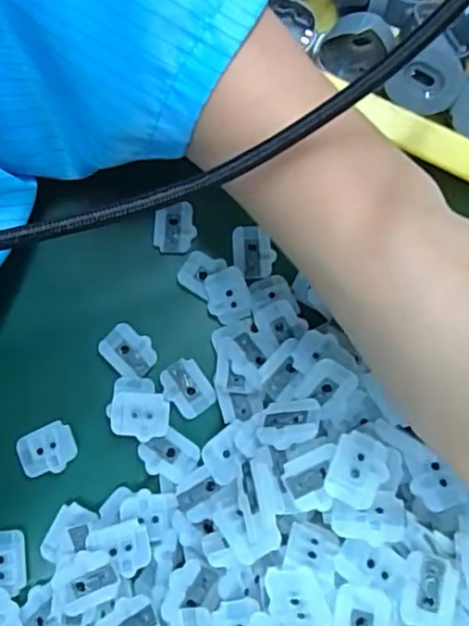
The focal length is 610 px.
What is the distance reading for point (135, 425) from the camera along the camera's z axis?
0.236 meters

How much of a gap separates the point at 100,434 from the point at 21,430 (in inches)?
1.22

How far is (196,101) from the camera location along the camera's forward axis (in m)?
0.174

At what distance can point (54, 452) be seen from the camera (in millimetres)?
240

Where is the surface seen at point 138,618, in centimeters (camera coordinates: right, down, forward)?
(-3.2, 9.8, 21.6)

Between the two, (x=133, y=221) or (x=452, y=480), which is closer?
(x=452, y=480)

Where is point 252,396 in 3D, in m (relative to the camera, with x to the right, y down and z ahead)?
(0.006, 0.029, 0.235)

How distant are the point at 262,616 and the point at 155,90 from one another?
6.39 inches

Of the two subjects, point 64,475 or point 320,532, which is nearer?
point 320,532

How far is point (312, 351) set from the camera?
0.224m

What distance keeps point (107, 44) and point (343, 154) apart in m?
0.079

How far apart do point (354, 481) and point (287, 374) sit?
0.138 feet

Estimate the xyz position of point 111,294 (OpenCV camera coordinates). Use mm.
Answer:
(-52, -9, 254)

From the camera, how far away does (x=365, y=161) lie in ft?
0.560

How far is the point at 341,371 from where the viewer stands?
216mm

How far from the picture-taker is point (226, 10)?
0.562 feet

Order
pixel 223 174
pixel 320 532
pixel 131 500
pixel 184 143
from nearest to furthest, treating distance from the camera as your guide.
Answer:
pixel 223 174 < pixel 184 143 < pixel 320 532 < pixel 131 500

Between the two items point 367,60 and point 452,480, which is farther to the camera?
point 367,60

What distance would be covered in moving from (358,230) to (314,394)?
7.1 centimetres

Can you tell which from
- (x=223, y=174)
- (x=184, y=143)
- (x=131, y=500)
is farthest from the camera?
(x=131, y=500)

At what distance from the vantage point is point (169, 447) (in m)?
0.239

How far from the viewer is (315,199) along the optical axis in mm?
169

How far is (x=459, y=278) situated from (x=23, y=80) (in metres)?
0.160
